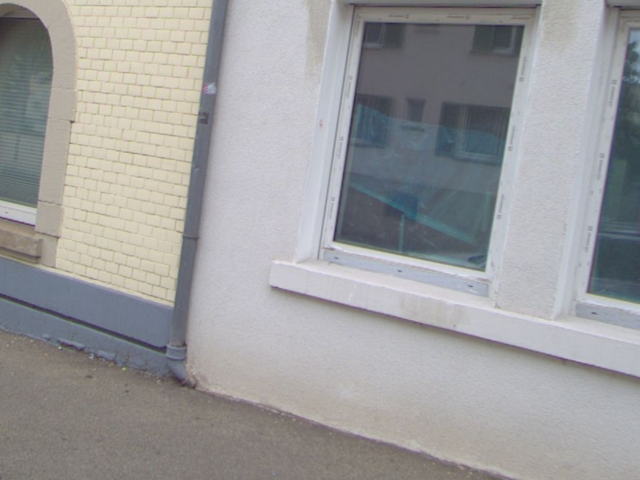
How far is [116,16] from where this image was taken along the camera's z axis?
4.99m

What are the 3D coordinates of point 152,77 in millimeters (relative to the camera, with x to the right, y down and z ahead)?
(-1178, -1097, 4846)

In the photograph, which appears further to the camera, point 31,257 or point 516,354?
point 31,257

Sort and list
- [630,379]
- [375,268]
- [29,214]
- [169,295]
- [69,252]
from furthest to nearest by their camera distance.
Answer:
[29,214] > [69,252] > [169,295] > [375,268] > [630,379]

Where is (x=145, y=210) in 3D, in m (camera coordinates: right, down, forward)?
(-1.23, -0.20, 4.89)

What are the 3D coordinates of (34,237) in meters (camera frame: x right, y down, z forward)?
(-2.26, -0.02, 5.45)

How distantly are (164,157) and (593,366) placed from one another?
293cm

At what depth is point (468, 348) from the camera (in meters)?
3.81

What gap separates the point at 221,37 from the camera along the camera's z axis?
4.42 metres

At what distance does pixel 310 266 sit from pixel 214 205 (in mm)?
776

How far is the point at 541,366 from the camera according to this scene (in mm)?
3659

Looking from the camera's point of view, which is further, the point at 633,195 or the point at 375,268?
the point at 375,268

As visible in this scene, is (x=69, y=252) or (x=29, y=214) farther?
(x=29, y=214)

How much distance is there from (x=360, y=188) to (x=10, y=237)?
2.89 meters

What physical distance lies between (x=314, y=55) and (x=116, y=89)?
1621 millimetres

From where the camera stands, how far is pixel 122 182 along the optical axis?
497cm

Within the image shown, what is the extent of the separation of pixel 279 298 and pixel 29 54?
3.27 meters

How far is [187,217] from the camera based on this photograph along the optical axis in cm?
472

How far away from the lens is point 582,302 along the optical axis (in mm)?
3782

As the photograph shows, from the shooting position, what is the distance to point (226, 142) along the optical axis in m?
4.56

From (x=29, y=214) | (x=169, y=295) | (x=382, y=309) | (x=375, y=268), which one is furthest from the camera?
(x=29, y=214)

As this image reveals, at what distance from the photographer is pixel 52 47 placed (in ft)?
17.2

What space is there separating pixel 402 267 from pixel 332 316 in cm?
50
